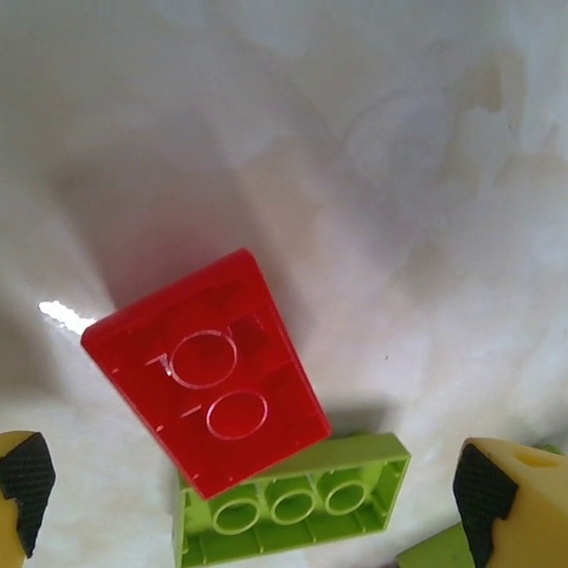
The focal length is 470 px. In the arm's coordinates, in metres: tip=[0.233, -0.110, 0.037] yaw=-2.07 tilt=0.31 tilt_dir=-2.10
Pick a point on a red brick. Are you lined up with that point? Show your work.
Red brick: at (207, 368)
Where the gripper would land: (246, 444)
Offset right in the image ≈ -0.007 m
Offset up in the image ≈ 0.020 m
Image right, in the arm's axes = (cos(yaw), sin(yaw)) = (cos(-2.07), sin(-2.07)) = (-0.479, -0.878)
Image up, in the arm's axes = (-sin(yaw), cos(yaw)) = (0.878, -0.479)
Move = offset right × image right + offset up × image up = -0.007 × (-0.479, -0.878) + 0.020 × (0.878, -0.479) = (0.021, -0.003) m
New position = tip + move = (0.233, -0.110) + (0.021, -0.003) = (0.254, -0.113) m
Distance to move = √(0.021² + (-0.003)²) = 0.021 m
Lined up (within 0.02 m)? 0.021 ≥ 0.02, so no
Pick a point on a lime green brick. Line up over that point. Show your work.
Lime green brick: at (291, 509)
Where the gripper would land: (246, 444)
Offset right in the image ≈ 0.017 m
Offset up in the image ≈ -0.042 m
Image right, in the arm's axes = (cos(yaw), sin(yaw)) = (cos(-2.07), sin(-2.07)) = (-0.479, -0.878)
Image up, in the arm's axes = (-sin(yaw), cos(yaw)) = (0.878, -0.479)
Move = offset right × image right + offset up × image up = 0.017 × (-0.479, -0.878) + (-0.042) × (0.878, -0.479) = (-0.045, 0.005) m
New position = tip + move = (0.233, -0.110) + (-0.045, 0.005) = (0.188, -0.105) m
Distance to move = √((-0.045)² + 0.005²) = 0.045 m
Lined up before moving (within 0.02 m)? 0.045 ≥ 0.02, so no
